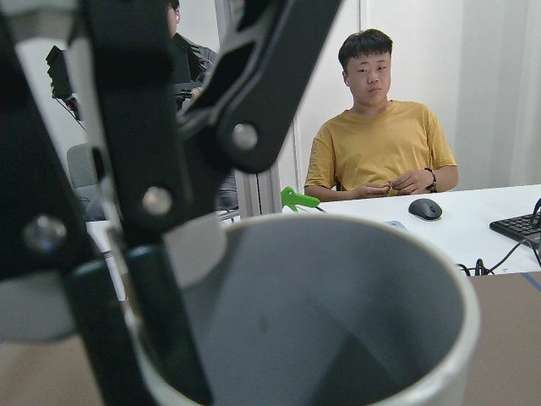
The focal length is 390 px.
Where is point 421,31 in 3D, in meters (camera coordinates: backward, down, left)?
(-2.268, -0.987, -0.870)

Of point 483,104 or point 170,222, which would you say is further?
point 483,104

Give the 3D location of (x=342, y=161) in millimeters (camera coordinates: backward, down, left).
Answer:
(-1578, -160, -288)

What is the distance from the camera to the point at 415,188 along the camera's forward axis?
1343 mm

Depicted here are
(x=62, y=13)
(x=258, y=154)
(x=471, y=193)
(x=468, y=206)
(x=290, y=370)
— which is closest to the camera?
(x=62, y=13)

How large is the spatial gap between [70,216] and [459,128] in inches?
106.67

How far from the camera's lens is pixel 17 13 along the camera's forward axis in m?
0.069

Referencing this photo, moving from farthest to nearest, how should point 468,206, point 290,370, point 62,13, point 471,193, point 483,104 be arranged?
point 483,104 → point 471,193 → point 468,206 → point 290,370 → point 62,13

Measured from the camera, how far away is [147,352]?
8.2 centimetres

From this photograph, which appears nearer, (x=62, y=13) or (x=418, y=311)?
(x=62, y=13)

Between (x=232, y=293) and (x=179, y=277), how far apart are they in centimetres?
5.6

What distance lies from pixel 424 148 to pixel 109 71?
1.579 m

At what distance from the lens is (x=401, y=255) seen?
0.418 feet

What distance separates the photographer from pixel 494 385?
42.1 cm

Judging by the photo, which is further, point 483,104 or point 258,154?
point 483,104

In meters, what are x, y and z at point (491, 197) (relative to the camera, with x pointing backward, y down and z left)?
(-1.218, -0.013, -0.686)

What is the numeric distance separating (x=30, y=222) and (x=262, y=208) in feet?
1.630

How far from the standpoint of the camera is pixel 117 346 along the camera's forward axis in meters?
0.078

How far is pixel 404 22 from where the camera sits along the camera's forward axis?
2.251m

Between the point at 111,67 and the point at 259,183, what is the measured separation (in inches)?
18.81

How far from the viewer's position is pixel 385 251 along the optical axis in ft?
0.434

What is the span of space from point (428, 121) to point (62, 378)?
1473 mm

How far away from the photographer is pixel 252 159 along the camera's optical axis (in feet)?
0.303
